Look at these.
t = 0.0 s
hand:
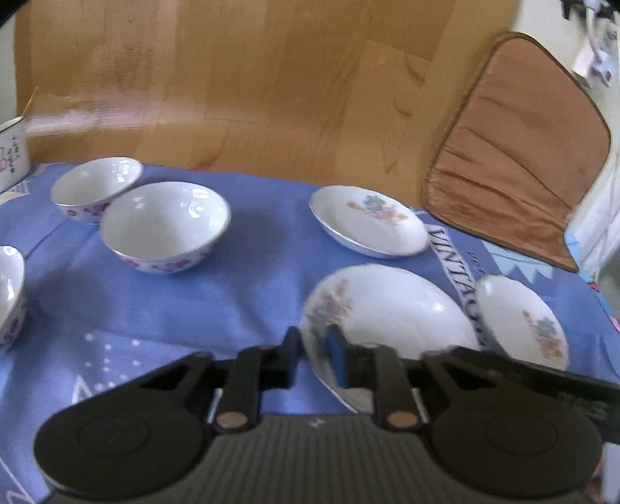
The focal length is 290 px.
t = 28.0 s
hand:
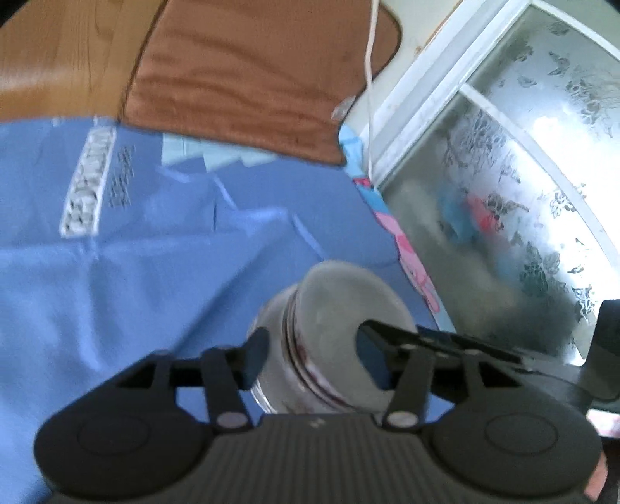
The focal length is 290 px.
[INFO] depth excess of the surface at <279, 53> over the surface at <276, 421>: 26.8 centimeters
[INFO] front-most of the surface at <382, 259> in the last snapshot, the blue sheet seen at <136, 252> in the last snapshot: the blue sheet seen at <136, 252> in the last snapshot
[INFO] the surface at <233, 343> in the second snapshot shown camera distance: 18.4 centimeters
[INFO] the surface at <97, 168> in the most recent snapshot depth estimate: 20.5 centimeters
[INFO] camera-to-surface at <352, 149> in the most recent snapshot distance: 51.5 centimeters
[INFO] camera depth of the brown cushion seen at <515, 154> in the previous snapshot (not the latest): 32.4 centimeters
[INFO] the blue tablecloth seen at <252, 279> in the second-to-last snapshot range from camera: 19.1 centimeters
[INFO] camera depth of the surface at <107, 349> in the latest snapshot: 13.4 centimeters
